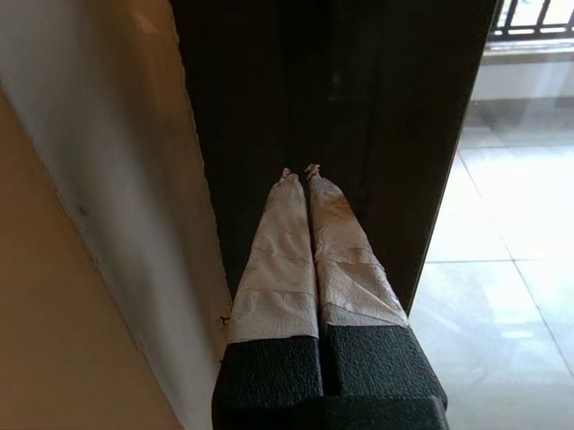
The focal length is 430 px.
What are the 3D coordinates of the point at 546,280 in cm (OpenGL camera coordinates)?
(87.5, -22.2, -148.1)

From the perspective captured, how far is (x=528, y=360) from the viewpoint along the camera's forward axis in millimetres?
1295

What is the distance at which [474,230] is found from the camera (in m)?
1.642

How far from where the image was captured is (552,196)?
1.739m

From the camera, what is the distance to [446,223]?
1.667 m

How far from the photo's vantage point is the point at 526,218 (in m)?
1.668

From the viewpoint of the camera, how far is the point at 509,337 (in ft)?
4.415

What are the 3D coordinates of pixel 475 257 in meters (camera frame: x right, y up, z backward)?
(0.669, -0.151, -1.558)

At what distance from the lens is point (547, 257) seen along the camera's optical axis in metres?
1.545

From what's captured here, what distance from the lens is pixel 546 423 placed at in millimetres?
1176

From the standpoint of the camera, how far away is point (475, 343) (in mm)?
1335
